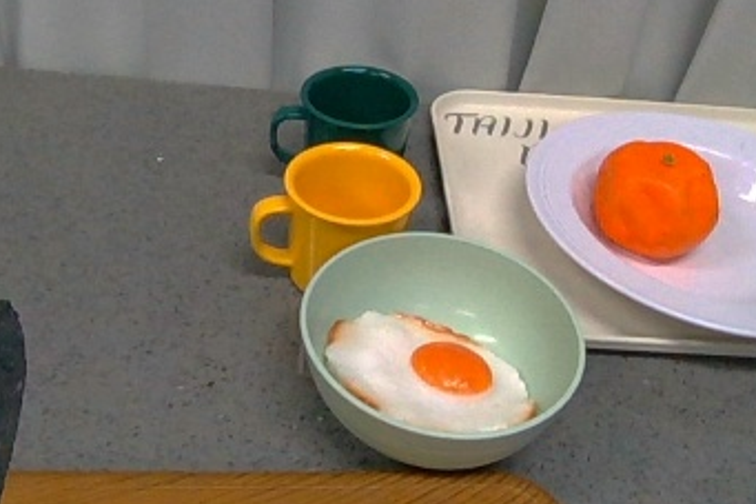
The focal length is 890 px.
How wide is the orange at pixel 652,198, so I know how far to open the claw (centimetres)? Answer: 7.1 cm.
